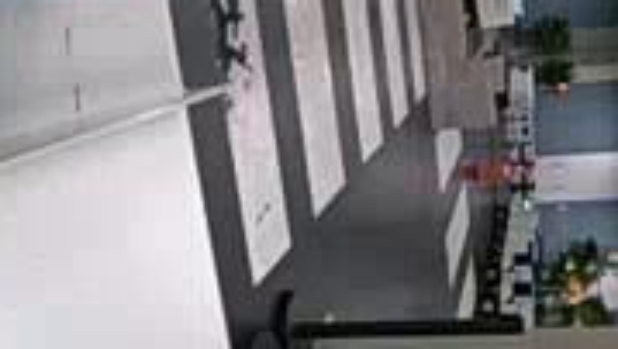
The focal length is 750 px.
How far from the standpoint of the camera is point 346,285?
3.701 metres

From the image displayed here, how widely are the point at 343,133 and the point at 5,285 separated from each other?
3425 mm

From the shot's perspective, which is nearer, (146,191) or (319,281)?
(146,191)

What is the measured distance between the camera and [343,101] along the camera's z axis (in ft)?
12.556

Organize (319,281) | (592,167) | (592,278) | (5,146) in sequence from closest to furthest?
(5,146) < (319,281) < (592,278) < (592,167)

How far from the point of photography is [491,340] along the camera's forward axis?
3.041m

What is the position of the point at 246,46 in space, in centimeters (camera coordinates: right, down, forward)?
(-21.3, -45.2, 265.9)

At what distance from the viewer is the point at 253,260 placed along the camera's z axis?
2629 mm

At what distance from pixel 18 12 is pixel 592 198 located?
12439mm

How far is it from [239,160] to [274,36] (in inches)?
24.69

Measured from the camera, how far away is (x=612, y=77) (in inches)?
462.77

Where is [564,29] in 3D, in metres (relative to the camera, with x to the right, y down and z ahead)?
(4.185, -2.373, 11.920)

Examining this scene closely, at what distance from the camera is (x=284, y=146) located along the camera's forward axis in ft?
9.802

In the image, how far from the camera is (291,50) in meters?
3.105

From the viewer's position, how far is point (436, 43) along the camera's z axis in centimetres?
669.3

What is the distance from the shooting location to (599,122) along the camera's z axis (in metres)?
11.864

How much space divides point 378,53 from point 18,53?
14.104 ft

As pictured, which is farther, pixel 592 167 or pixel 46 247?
pixel 592 167

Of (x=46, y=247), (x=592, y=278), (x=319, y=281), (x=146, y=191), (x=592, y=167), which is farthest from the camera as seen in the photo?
(x=592, y=167)

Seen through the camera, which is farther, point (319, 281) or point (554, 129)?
point (554, 129)

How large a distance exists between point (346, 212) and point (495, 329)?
124.1cm

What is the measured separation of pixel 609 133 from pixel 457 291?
5.875m

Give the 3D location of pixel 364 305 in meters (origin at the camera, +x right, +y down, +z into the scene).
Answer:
(0.304, 0.702, 4.014)
